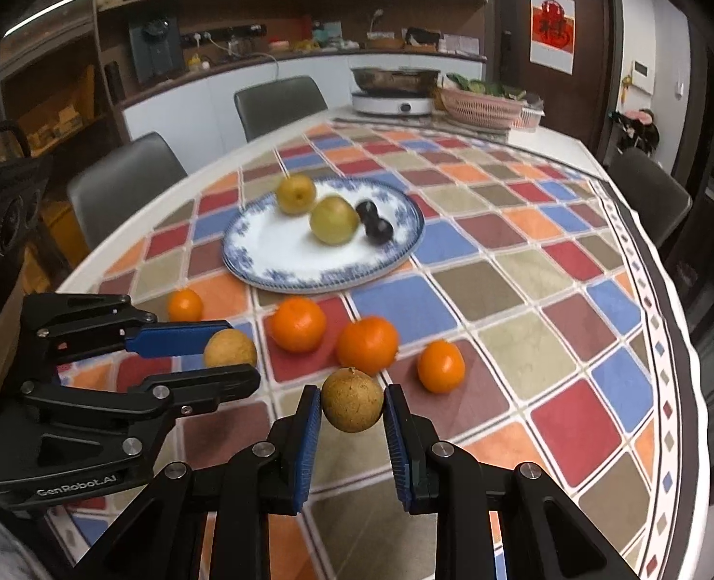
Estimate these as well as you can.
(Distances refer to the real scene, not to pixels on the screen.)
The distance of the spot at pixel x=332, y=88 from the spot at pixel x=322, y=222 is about 177 centimeters.
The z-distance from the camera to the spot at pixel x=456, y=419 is 17 centimeters.
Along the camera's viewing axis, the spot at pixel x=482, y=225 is 32 centimeters out.
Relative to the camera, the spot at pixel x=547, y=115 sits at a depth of 160 centimeters.
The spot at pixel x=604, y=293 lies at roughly 24 centimeters from the camera.
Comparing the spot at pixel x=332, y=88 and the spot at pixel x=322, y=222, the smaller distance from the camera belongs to the spot at pixel x=322, y=222.
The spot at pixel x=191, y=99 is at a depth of 84 centimeters.
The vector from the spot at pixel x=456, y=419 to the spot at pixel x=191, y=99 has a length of 127 centimeters.
